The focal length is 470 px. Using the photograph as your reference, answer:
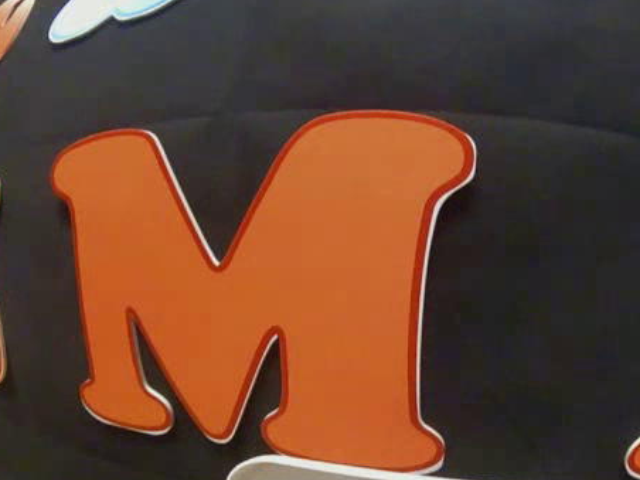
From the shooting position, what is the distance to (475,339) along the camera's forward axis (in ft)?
0.896

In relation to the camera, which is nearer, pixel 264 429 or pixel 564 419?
pixel 564 419

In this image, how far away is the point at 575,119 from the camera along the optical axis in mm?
253

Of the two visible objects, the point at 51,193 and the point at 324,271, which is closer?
the point at 324,271

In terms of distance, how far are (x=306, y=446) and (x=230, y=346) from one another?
103 mm

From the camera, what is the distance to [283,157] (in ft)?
0.981

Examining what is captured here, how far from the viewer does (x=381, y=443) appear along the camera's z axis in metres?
0.288

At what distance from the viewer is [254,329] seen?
0.306 meters

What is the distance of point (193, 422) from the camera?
0.337 meters

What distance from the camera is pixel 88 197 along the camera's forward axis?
34.0 centimetres

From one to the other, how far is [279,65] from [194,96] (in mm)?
68

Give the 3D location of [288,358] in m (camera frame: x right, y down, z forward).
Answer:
(-0.024, 0.091, 0.301)

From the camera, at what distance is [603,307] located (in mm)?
249

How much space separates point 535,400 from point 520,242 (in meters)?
0.124

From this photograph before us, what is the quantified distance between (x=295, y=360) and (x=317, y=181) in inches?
5.36

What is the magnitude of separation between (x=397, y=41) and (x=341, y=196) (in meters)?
0.131

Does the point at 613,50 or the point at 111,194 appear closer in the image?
the point at 613,50

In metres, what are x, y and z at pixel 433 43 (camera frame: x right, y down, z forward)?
(0.067, -0.157, 0.278)

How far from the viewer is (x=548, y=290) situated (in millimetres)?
259

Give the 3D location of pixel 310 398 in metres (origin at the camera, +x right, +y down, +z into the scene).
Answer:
(-0.009, 0.124, 0.299)

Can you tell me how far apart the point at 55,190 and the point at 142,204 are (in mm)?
110
